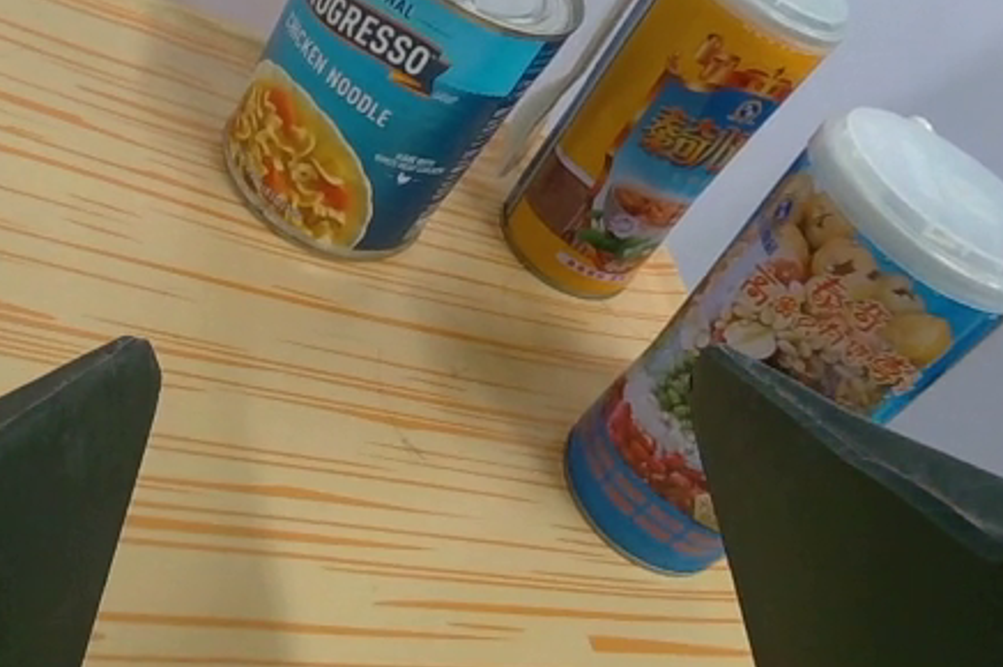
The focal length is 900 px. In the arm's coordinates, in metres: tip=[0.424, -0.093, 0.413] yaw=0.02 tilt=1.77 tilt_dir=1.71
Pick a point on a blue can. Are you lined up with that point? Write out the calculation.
Blue can: at (433, 3)
Going straight down, the gripper lands at: (202, 636)
Gap right in the picture ≈ -0.002 m
Gap up in the picture ≈ 0.131 m
Picture right, in the arm's axes = (cos(yaw), sin(yaw)) = (cos(0.02), sin(0.02)) = (1.000, 0.020)
Picture up, in the arm's axes = (-sin(yaw), cos(yaw)) = (-0.020, 1.000)
Move = gap right × picture right + gap up × picture up = -0.002 × (1.000, 0.020) + 0.131 × (-0.020, 1.000) = (-0.005, 0.131) m
Target = tip + move = (0.424, -0.093) + (-0.005, 0.131) = (0.419, 0.038) m
Length of the move = √((-0.005)² + 0.131²) = 0.131 m
Lined up (within 0.02 m)? 0.131 ≥ 0.02, so no
